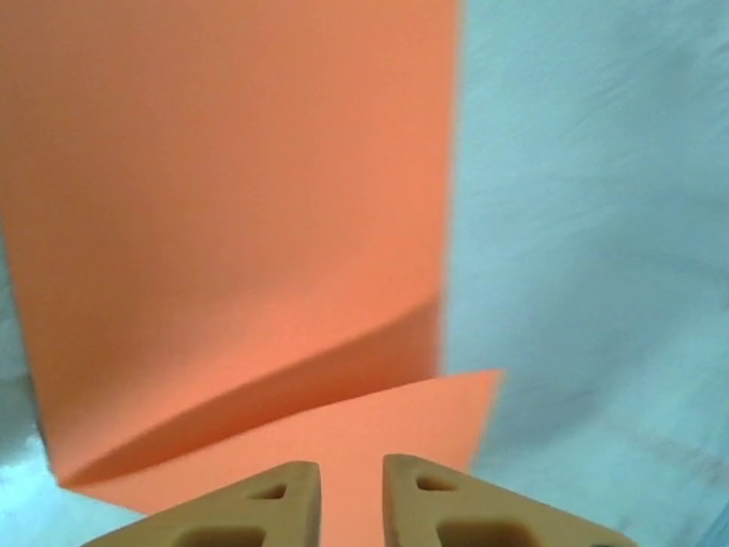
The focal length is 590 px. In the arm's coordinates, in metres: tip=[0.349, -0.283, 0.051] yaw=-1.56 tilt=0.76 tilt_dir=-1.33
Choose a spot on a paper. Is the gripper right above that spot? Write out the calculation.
Paper: at (213, 168)
Spot straight below the gripper: (225, 398)
Error right in the image ≈ 0.001 m
Error up in the image ≈ 0.047 m
Image right, in the arm's axes = (cos(yaw), sin(yaw)) = (cos(-1.56), sin(-1.56)) = (0.011, -1.000)
Image up, in the arm's axes = (-sin(yaw), cos(yaw)) = (1.000, 0.011)
Move = error right × image right + error up × image up = 0.001 × (0.011, -1.000) + 0.047 × (1.000, 0.011) = (0.047, 0.000) m
New position = tip + move = (0.349, -0.283) + (0.047, 0.000) = (0.396, -0.283) m
Distance to move = √(0.047² + 0.000²) = 0.047 m
Lined up (within 0.02 m)? 0.047 ≥ 0.02, so no
